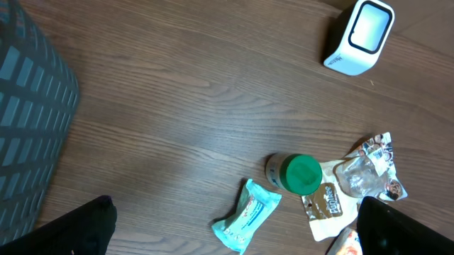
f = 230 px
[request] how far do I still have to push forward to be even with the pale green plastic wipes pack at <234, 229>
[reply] 201 mm
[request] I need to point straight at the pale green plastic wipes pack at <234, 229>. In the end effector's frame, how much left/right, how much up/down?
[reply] right: 11 mm, down: 251 mm
